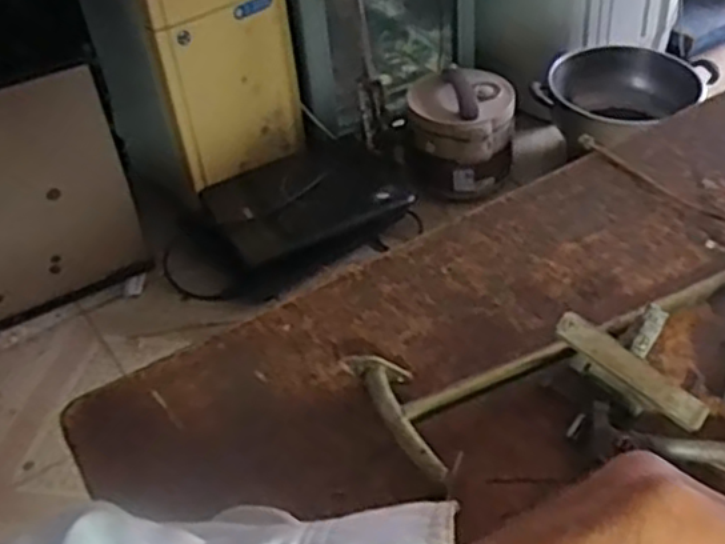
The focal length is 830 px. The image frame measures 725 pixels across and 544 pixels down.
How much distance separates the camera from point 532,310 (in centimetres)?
43.9

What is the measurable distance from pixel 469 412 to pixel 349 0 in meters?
1.334

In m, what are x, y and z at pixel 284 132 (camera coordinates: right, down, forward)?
(-0.147, -0.278, 1.660)

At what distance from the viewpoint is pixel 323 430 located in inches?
15.85

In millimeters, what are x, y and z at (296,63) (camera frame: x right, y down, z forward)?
(-122, -407, 1616)

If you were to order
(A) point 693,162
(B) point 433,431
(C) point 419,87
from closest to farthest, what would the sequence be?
(B) point 433,431
(A) point 693,162
(C) point 419,87

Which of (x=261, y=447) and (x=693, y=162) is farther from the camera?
(x=693, y=162)

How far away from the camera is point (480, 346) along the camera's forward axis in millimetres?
426

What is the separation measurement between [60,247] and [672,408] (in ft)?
4.264

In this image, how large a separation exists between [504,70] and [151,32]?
0.763 meters

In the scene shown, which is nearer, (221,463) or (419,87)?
(221,463)

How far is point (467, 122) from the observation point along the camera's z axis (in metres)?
1.585

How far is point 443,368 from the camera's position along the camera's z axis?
1.371 ft

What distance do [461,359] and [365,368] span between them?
51mm

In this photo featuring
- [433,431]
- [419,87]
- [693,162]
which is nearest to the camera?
[433,431]

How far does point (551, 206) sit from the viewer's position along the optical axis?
0.496 m

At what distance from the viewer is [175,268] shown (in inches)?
61.67

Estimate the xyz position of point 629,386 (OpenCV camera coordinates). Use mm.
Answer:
(121, 51, 367)

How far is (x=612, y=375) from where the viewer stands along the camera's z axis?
372mm

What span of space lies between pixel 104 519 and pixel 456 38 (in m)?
1.616

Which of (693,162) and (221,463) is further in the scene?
(693,162)

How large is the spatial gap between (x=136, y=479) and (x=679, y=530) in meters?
0.254

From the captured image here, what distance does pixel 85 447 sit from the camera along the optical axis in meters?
0.403
